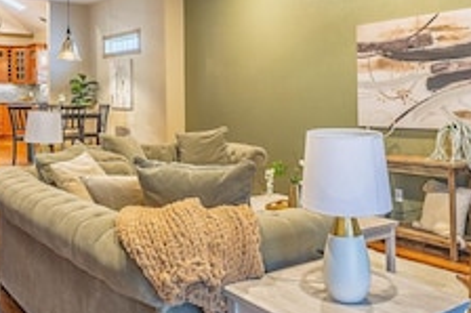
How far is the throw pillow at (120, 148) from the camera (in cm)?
436.3
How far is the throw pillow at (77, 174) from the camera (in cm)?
295.9
